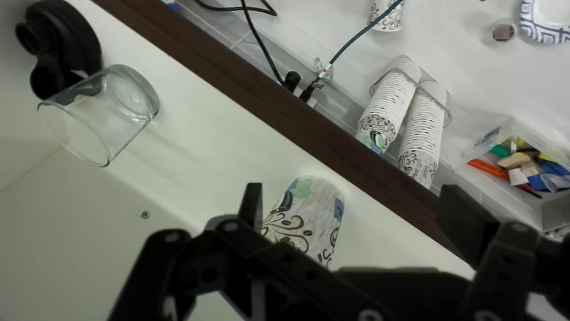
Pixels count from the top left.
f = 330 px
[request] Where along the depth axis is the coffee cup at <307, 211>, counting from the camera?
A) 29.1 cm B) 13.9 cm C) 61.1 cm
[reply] A
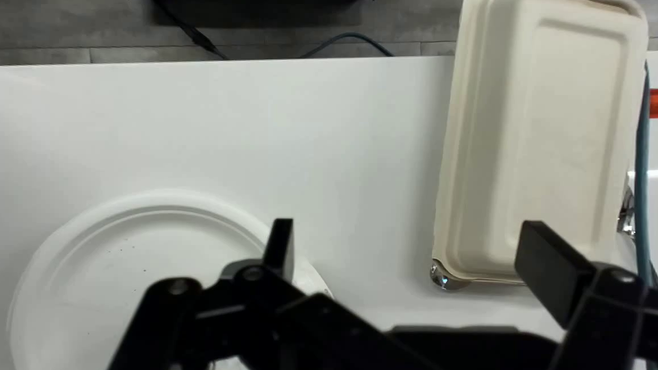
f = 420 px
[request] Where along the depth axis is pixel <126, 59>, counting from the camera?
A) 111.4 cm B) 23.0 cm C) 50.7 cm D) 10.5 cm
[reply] A
